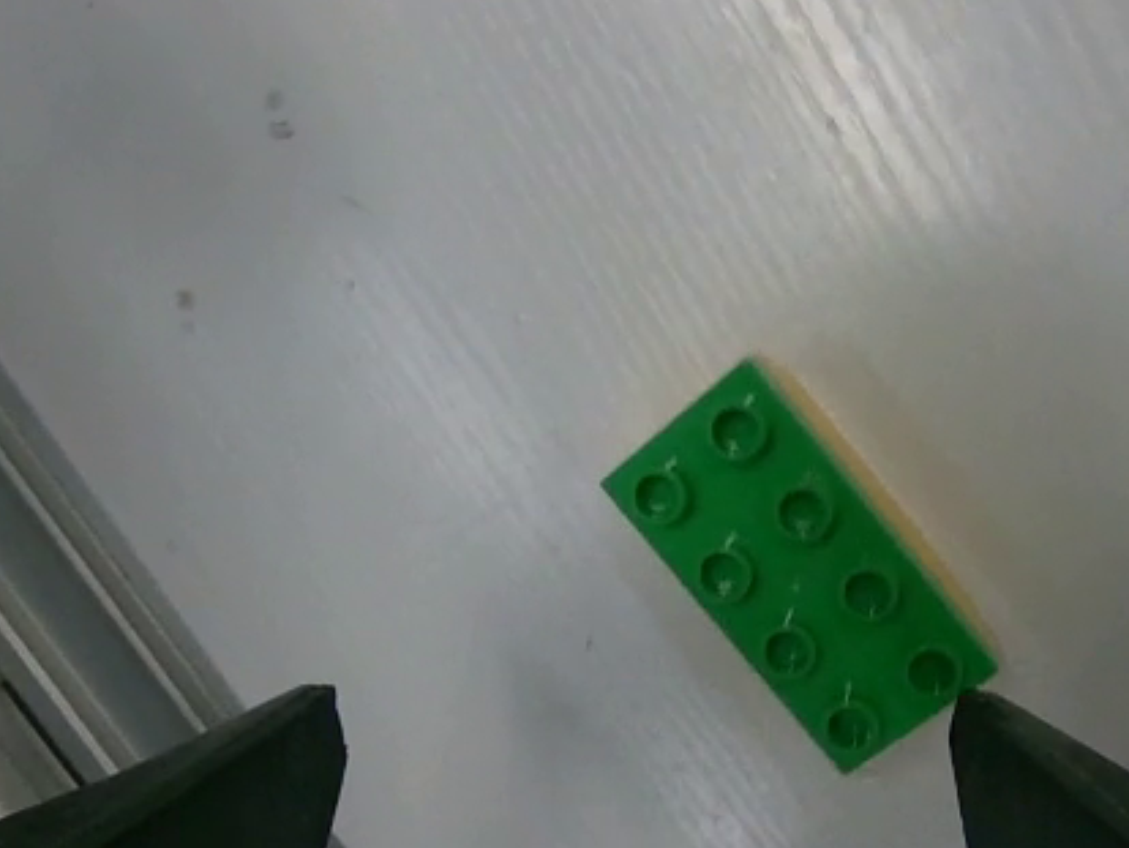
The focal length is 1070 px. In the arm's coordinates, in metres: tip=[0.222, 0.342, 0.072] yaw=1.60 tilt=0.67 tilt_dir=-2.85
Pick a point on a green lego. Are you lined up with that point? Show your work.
Green lego: at (743, 497)
Spot straight below the gripper: (716, 612)
Offset right in the image ≈ 0.010 m
Offset up in the image ≈ 0.027 m
Image right, in the arm's axes = (cos(yaw), sin(yaw)) = (cos(1.60), sin(1.60)) = (-0.029, 1.000)
Image up, in the arm's axes = (-sin(yaw), cos(yaw)) = (-1.000, -0.029)
Move = offset right × image right + offset up × image up = 0.010 × (-0.029, 1.000) + 0.027 × (-1.000, -0.029) = (-0.027, 0.009) m
New position = tip + move = (0.222, 0.342) + (-0.027, 0.009) = (0.195, 0.351) m
Distance to move = √((-0.027)² + 0.009²) = 0.028 m
Lined up (within 0.02 m)? 0.028 ≥ 0.02, so no
